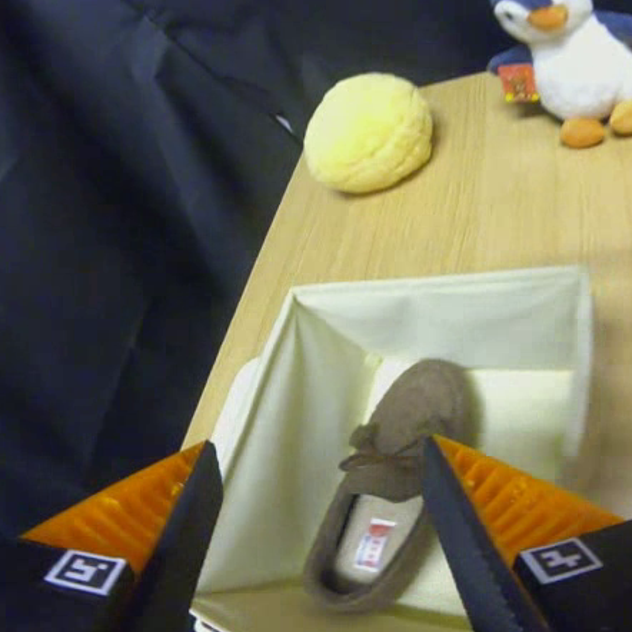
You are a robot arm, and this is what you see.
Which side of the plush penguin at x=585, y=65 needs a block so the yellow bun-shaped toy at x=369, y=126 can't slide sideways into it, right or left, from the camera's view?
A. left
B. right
A

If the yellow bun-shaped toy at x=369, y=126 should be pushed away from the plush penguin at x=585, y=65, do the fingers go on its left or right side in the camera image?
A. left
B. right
B

